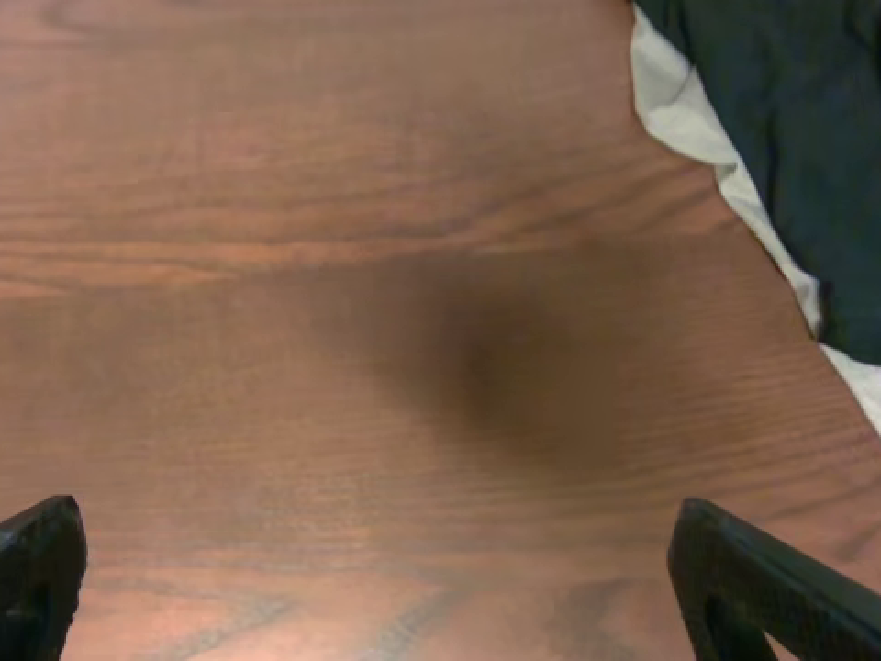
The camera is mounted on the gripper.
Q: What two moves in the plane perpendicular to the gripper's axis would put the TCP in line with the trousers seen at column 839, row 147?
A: right: 25.3cm, then up: 2.7cm
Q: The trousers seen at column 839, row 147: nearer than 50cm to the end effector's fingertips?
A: yep
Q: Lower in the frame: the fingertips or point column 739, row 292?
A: the fingertips
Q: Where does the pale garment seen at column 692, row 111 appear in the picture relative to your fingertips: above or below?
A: above
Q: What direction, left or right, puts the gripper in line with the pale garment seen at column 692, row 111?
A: right
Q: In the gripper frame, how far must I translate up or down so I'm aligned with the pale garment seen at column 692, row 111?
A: up: 4.2cm
